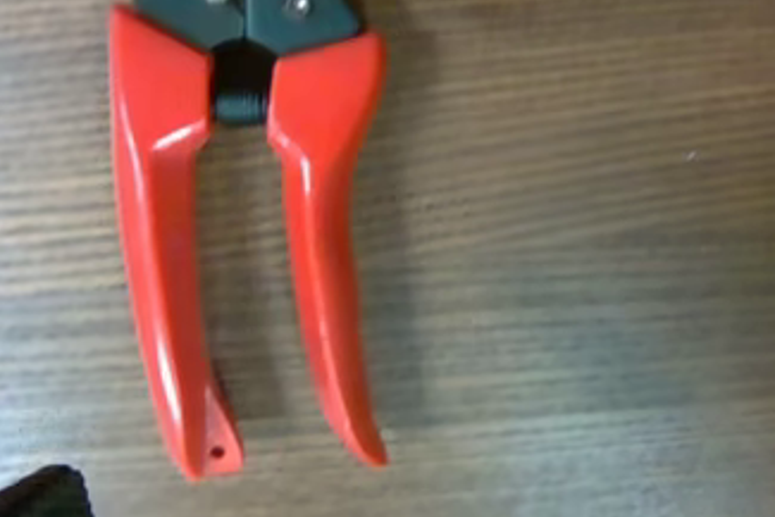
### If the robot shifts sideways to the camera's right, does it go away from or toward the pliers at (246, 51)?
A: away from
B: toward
A: away from

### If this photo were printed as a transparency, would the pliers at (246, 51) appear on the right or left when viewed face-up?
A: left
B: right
A: left

